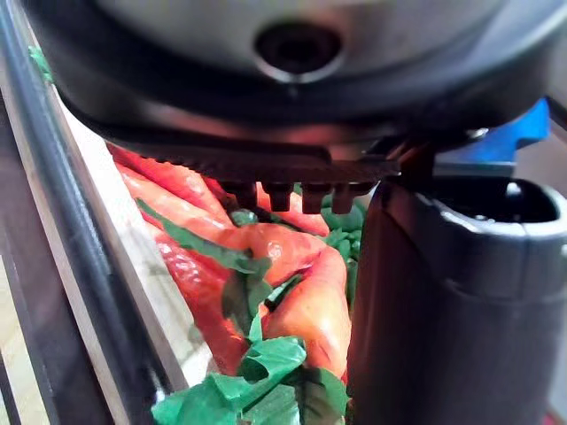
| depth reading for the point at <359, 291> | 64 mm |
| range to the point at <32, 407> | 104 mm |
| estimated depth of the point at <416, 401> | 53 mm |
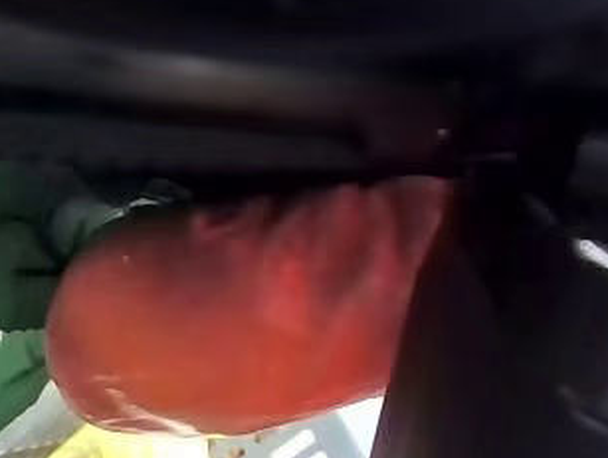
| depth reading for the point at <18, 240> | 94 mm |
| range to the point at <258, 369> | 79 mm |
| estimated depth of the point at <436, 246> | 61 mm |
